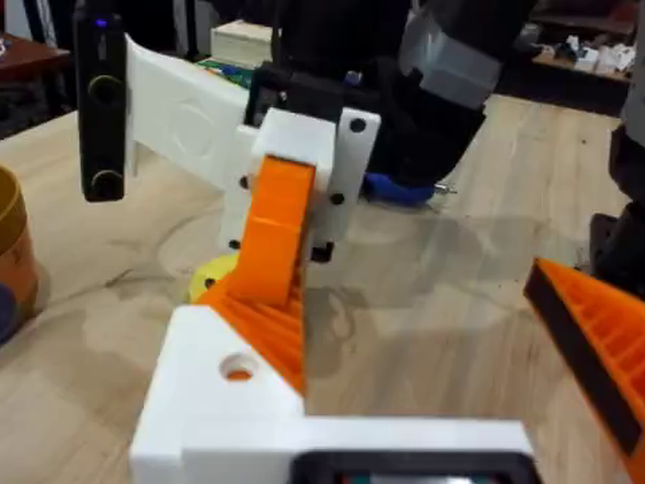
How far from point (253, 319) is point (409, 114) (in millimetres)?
207

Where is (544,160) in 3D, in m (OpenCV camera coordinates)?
(0.308, -0.113, 0.695)

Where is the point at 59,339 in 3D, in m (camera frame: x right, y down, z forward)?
(-0.199, 0.074, 0.361)

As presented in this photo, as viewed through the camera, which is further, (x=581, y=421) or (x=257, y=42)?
(x=257, y=42)

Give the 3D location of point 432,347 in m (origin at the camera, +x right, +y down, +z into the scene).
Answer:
(0.086, 0.083, 0.390)

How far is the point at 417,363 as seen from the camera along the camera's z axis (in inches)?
14.73

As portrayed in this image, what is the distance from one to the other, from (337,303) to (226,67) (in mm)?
652

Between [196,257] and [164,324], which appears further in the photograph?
[196,257]

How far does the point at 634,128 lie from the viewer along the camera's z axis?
14.68 inches

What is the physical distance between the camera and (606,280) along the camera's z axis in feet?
1.495

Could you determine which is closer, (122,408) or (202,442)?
(202,442)

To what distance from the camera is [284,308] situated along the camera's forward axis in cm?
16.8

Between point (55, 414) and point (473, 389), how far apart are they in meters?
0.288

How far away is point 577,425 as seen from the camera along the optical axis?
0.343 meters

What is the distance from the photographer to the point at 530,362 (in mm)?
386

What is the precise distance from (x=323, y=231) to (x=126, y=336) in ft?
0.662

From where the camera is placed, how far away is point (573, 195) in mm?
619

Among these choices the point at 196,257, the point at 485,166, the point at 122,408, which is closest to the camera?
the point at 122,408

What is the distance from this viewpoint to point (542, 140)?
75.3 cm

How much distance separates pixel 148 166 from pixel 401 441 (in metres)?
0.553

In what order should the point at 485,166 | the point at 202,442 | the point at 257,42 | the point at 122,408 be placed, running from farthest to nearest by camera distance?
the point at 257,42 > the point at 485,166 > the point at 122,408 > the point at 202,442

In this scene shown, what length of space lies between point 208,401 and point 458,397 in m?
0.262

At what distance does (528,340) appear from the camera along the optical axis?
0.405 m
